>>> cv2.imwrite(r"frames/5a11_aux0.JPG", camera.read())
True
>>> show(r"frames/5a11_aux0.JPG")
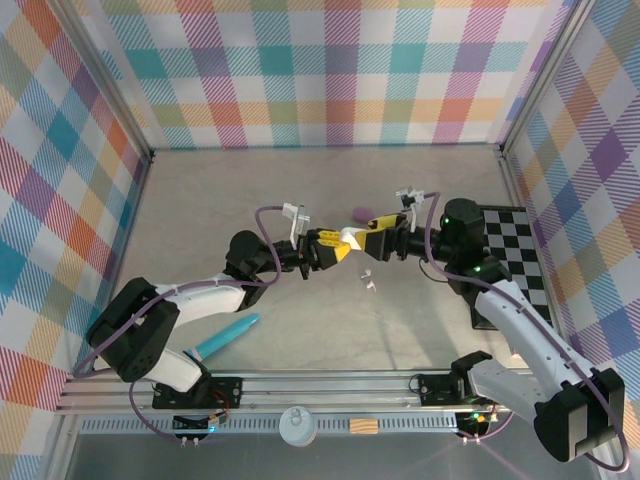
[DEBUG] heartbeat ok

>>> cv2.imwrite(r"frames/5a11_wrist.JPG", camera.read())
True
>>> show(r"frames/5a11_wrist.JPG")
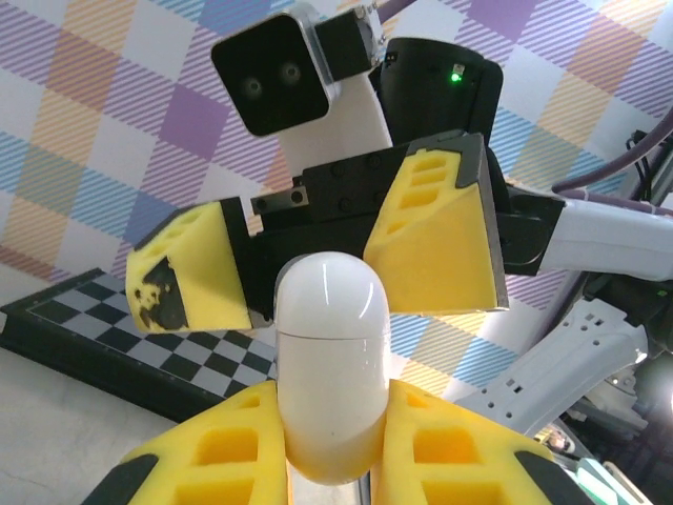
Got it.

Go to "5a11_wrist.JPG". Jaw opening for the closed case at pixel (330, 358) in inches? 0.8 inches
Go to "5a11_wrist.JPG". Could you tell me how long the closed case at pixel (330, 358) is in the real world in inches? It comes to about 1.6 inches.
